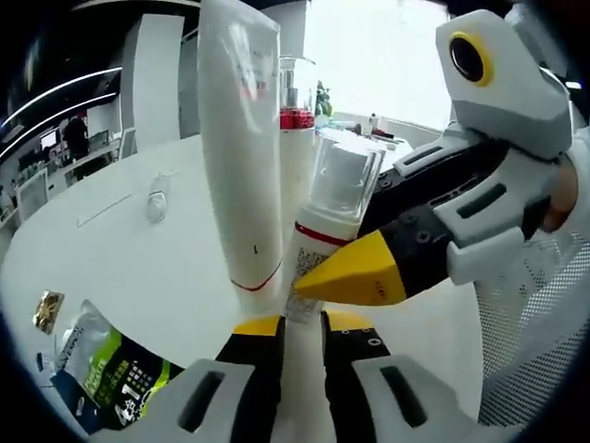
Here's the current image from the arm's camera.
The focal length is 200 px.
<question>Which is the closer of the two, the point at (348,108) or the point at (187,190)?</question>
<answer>the point at (187,190)</answer>
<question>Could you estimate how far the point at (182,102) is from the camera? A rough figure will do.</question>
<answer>about 107 inches</answer>
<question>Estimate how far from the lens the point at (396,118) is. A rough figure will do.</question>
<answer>about 71 inches</answer>
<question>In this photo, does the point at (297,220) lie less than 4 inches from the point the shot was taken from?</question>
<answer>yes</answer>
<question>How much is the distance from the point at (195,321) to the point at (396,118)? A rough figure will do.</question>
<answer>about 95 inches</answer>
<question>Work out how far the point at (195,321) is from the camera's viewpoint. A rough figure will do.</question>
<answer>about 5 inches</answer>
